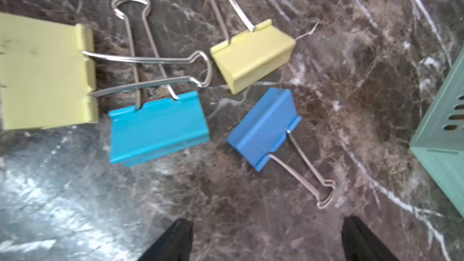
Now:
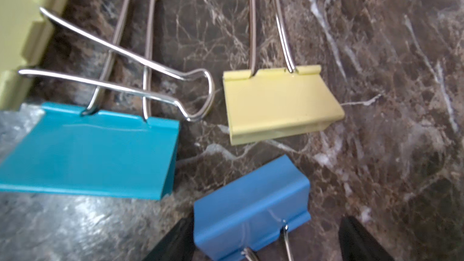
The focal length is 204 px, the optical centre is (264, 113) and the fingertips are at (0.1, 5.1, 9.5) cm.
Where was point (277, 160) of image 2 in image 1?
[267, 91]
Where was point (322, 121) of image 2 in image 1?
[284, 51]
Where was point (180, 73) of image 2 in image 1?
[184, 59]
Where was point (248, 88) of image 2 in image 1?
[229, 52]
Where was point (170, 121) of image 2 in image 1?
[190, 92]
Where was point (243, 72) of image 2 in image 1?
[222, 43]
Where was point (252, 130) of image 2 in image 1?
[244, 74]
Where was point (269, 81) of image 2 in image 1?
[241, 42]
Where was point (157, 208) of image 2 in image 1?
[204, 152]
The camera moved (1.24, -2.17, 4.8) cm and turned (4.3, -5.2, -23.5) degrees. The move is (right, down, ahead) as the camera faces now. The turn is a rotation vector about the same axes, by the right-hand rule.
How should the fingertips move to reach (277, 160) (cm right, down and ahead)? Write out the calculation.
In image 1: (267, 91)
Lens distortion: small, but non-square pixels can throw off triangulation
Estimated depth ~ 10.6 cm
Right of the camera ~ 0.6 cm
Down from the camera ~ 2.2 cm
Offset = (right, down, depth) - fingertips = (0.6, 2.2, 10.6) - (0.1, 5.1, 9.5) = (0.5, -2.9, 1.1) cm
Between the fingers? no
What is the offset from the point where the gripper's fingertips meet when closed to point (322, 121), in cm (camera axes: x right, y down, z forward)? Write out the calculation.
In image 1: (284, 51)
Lens distortion: small, but non-square pixels can throw off triangulation
Estimated depth ~ 9.2 cm
Right of the camera = (x - centre x) * depth / focal length = (322 - 264) * 9.2 / 204 = 2.6 cm
Down from the camera = (y - centre y) * depth / focal length = (121 - 113) * 9.2 / 204 = 0.4 cm
Offset = (right, down, depth) - fingertips = (2.6, 0.4, 9.2) - (0.1, 5.1, 9.5) = (2.5, -4.7, -0.3) cm
Between the fingers? no
